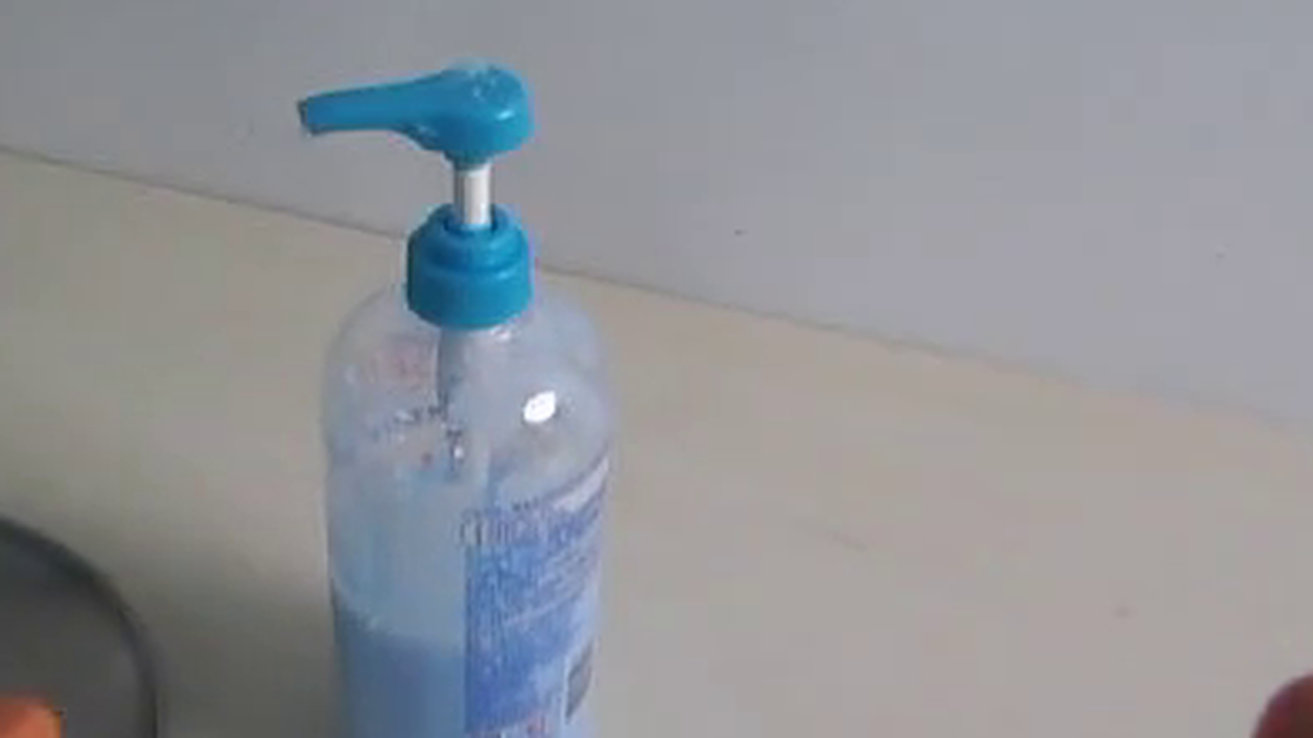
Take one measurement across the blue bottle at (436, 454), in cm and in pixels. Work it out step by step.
Real size ≈ 8.2 cm
Endpoints: (328, 461), (611, 443)
Size in the image = √((611 − 328)² + (461 − 443)²) = 284 px
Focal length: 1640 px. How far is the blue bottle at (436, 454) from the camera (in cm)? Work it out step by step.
Depth = focal length × real size ÷ size in the image = 1640 × 8.2 ÷ 284 = 47.4 cm
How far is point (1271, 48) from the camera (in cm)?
64.4
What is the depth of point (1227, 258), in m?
0.708
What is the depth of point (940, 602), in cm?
65.5
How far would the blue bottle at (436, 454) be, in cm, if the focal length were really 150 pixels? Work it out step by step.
Depth = focal length × real size ÷ size in the image = 150 × 8.2 ÷ 284 = 4.3 cm
